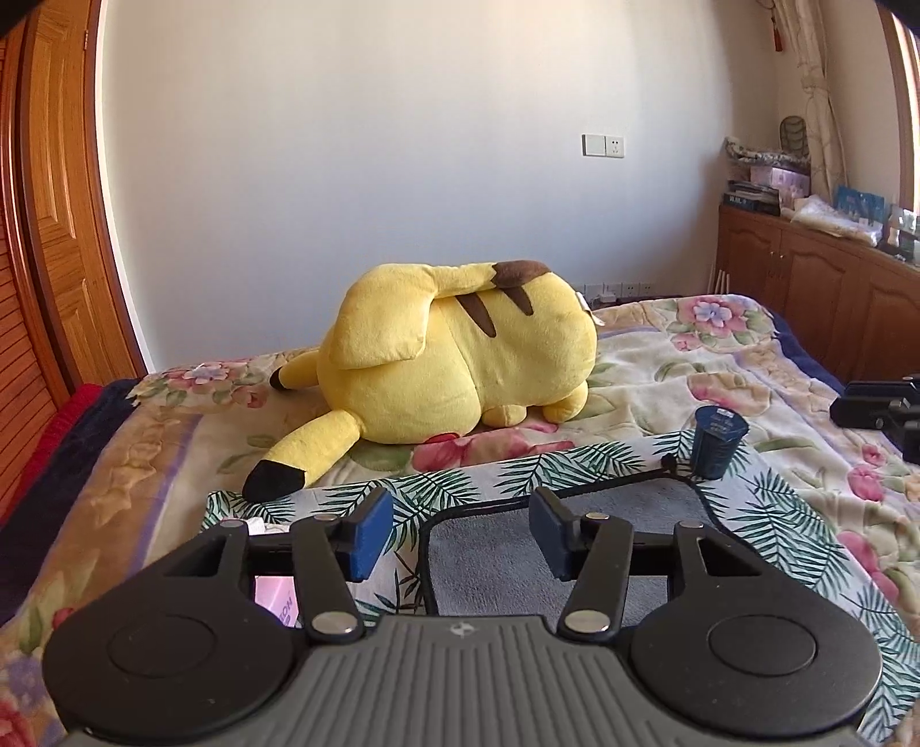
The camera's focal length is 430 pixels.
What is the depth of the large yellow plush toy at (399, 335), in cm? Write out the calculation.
Physical size ≈ 22.8 cm
Edge pixels: (381, 265), (427, 438)
Apparent size = √((427 − 381)² + (438 − 265)²) = 179 px
Depth = focal length × physical size / apparent size = 430 × 22.8 / 179 = 54.8 cm
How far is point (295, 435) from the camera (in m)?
0.47
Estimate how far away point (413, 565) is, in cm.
36.2
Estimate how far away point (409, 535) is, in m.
0.40
